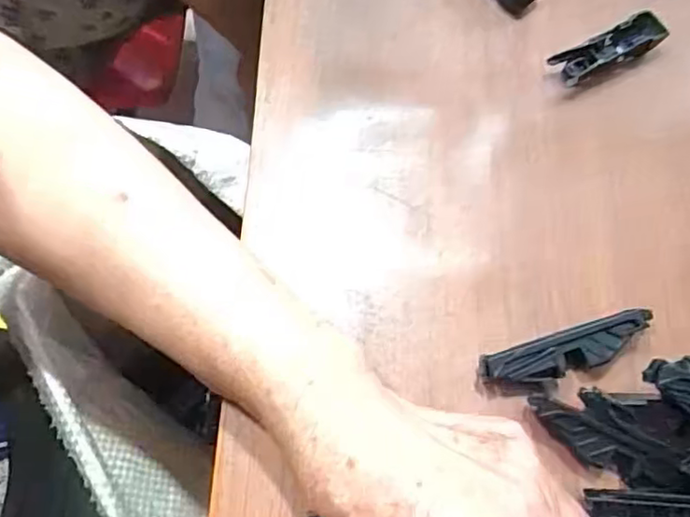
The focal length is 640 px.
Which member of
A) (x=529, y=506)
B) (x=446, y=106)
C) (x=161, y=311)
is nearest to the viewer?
(x=529, y=506)

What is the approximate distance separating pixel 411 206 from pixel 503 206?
0.048 m

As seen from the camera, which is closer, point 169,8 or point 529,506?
point 529,506

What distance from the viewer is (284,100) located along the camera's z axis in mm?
348

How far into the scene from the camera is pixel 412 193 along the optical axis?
1.077ft

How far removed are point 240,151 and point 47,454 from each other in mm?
215

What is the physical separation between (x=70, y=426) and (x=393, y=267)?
18.5 cm

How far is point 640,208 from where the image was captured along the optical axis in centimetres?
32.2

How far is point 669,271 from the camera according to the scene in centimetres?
30.6

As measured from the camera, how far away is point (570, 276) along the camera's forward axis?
1.009 feet

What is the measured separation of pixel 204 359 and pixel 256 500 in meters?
0.067

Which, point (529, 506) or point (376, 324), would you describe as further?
point (376, 324)

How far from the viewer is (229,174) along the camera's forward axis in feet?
1.335

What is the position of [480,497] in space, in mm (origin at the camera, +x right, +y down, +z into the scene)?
(47, 83, 219)

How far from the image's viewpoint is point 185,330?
251mm

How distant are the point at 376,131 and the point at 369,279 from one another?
0.086 m

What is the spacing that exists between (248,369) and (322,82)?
180 mm

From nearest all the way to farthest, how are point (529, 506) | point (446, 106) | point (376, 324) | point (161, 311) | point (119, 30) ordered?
1. point (529, 506)
2. point (161, 311)
3. point (376, 324)
4. point (446, 106)
5. point (119, 30)

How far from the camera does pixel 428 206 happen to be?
0.326 m

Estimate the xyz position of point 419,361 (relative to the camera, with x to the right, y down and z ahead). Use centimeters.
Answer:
(3.4, 4.7, 29.0)

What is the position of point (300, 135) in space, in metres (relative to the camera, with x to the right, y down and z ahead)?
(-0.024, -0.065, 0.340)

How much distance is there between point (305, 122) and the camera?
13.52 inches

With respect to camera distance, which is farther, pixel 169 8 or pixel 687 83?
pixel 169 8
